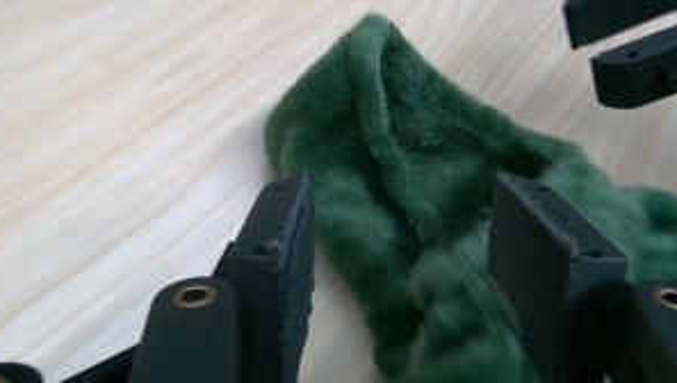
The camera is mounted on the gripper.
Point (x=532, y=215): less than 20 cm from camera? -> Yes
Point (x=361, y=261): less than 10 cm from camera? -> No
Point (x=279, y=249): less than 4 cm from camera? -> No
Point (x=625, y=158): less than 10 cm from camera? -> No
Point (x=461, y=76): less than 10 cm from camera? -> No
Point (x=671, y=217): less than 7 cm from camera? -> No
